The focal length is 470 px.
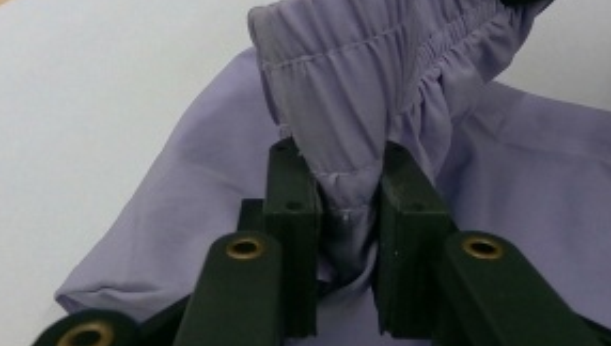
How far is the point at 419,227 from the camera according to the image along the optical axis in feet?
0.254

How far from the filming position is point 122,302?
0.184 metres

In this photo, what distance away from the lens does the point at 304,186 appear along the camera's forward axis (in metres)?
0.086

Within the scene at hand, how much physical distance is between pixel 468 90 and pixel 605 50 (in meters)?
0.184

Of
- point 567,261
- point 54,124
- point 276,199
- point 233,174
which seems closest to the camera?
point 276,199

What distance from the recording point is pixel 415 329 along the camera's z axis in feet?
0.273

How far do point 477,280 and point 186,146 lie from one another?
187mm

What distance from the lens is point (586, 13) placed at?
0.941 ft

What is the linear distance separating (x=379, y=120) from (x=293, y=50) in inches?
0.84

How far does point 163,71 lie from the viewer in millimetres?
283

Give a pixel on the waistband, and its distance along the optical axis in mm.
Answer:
[379,67], 87 mm

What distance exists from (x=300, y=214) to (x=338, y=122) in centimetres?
2.0

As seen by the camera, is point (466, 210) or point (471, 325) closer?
point (471, 325)

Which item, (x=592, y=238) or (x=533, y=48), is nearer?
(x=592, y=238)

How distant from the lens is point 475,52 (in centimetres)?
13.5

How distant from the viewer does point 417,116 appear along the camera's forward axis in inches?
4.77

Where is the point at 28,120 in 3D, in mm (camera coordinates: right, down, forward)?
(-160, -30, 262)

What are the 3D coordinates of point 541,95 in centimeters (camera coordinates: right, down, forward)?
(12.6, -4.2, 24.6)
